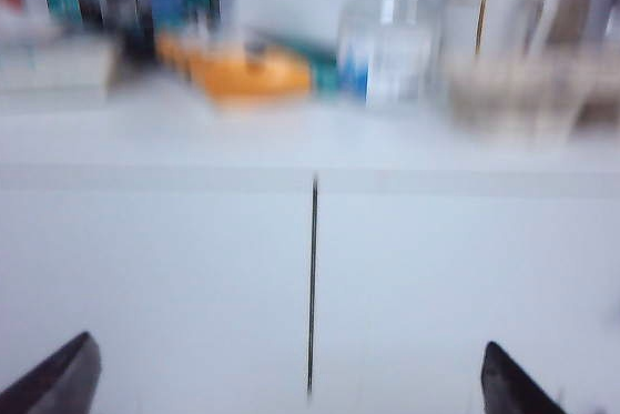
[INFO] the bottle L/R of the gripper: right
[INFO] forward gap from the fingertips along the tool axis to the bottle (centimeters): 31.6
